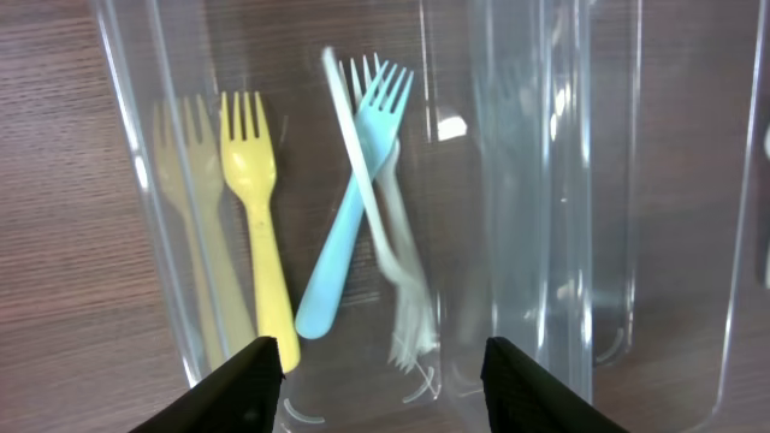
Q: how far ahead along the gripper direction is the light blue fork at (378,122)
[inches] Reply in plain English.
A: For the fingertips to be even with the light blue fork at (378,122), the arm must advance 5.8 in.
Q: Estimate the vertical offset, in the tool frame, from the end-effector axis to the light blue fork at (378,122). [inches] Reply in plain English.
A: The up/down offset of the light blue fork at (378,122) from the tool axis, in gripper coordinates, is 0.9 in up.
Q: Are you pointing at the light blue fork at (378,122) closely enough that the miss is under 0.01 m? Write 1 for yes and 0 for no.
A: 0
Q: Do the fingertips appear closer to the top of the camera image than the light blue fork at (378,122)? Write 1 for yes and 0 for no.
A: 0.
